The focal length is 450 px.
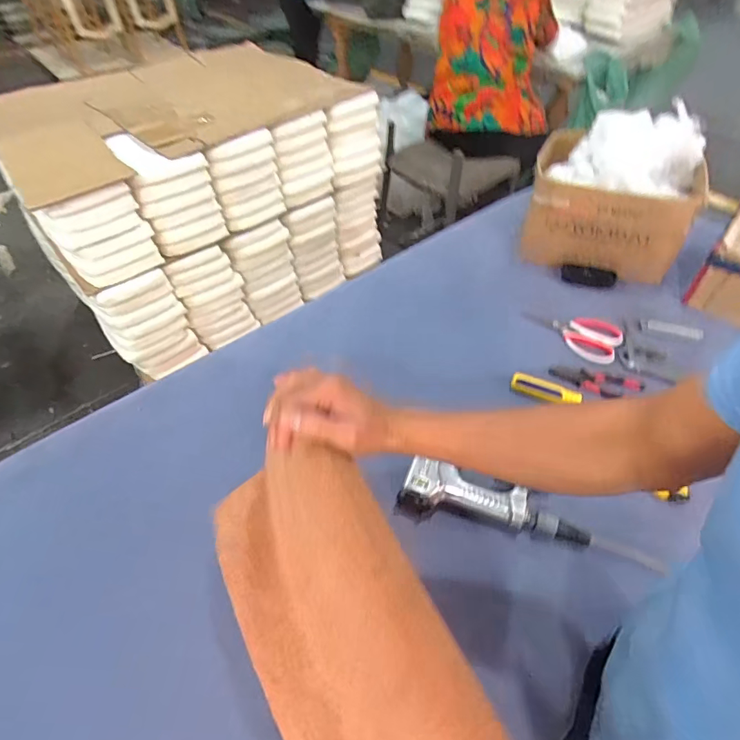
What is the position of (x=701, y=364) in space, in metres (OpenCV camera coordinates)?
(0.579, -0.010, 0.785)

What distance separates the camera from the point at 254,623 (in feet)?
1.534

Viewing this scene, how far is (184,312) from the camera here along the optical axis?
1.531 meters

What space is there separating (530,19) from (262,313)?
1.497 metres

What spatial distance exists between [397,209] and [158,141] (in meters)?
1.510

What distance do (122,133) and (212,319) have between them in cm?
63.0

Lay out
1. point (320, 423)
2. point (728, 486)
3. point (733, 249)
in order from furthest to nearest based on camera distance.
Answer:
point (733, 249)
point (320, 423)
point (728, 486)

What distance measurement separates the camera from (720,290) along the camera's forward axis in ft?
2.782

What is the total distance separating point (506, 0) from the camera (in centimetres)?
152.6

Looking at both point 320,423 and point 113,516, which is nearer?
point 320,423

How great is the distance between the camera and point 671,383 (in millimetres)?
768

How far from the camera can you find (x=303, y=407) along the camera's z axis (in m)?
0.391

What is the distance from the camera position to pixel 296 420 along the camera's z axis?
38.8 cm

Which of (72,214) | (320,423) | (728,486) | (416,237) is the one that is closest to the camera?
(728,486)

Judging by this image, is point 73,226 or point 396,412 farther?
point 73,226

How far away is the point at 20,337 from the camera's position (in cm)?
202.2

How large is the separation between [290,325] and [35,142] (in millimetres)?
1179

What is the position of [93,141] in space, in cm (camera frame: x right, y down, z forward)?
(-89.0, -73.4, 144.5)

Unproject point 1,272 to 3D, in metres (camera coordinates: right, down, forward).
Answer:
(-1.848, -0.490, 2.256)

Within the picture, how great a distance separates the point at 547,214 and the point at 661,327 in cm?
31.6

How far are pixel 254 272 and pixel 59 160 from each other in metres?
0.704

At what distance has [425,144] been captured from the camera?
2010 millimetres
